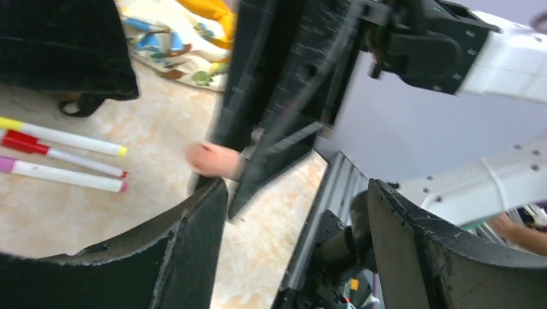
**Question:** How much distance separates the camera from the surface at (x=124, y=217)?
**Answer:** Approximately 33 centimetres.

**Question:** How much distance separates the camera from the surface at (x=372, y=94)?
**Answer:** Approximately 65 centimetres.

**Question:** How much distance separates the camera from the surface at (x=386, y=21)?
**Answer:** Approximately 23 centimetres.

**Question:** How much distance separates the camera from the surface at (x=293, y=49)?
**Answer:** Approximately 16 centimetres.

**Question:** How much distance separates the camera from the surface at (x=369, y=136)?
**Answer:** Approximately 69 centimetres.

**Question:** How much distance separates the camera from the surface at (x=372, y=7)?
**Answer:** Approximately 16 centimetres.

